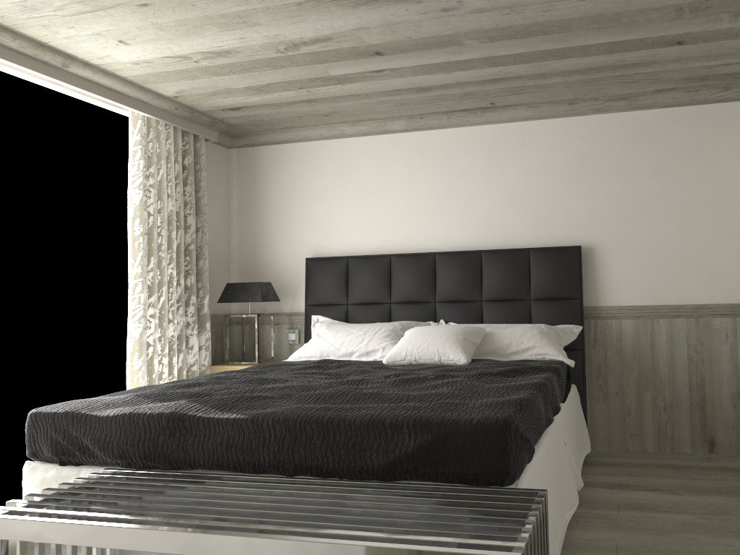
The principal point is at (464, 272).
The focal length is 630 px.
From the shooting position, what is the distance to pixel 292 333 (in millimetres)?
5677

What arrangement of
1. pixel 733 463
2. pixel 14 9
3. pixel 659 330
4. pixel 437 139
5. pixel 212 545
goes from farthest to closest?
pixel 437 139
pixel 659 330
pixel 733 463
pixel 14 9
pixel 212 545

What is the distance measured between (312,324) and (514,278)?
179 centimetres

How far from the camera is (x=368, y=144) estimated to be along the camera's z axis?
560 centimetres

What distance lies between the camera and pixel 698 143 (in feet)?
16.1

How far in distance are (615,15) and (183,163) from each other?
141 inches

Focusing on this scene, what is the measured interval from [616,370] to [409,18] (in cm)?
305

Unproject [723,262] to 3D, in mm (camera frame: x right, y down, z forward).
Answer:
(1980, -77, 4840)

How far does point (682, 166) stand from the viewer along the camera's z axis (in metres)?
4.94

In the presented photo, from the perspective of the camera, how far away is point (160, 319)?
4.84 metres

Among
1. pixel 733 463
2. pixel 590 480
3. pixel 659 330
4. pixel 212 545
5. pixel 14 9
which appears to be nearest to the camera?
pixel 212 545

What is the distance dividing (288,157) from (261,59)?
1.79 m

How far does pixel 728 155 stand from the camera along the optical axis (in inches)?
191

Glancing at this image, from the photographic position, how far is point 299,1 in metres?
3.28

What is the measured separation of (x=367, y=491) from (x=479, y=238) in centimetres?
329

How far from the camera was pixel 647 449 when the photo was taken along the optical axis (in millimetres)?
4924

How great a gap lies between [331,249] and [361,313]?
69 cm

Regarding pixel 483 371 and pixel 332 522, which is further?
pixel 483 371

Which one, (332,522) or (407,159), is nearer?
(332,522)

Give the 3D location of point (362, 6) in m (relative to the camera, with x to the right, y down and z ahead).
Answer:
(-0.54, -1.41, 3.35)

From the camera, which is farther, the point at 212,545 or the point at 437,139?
the point at 437,139

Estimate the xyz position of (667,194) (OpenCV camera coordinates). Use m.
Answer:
(1.59, -0.62, 4.96)

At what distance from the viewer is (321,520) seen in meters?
1.93
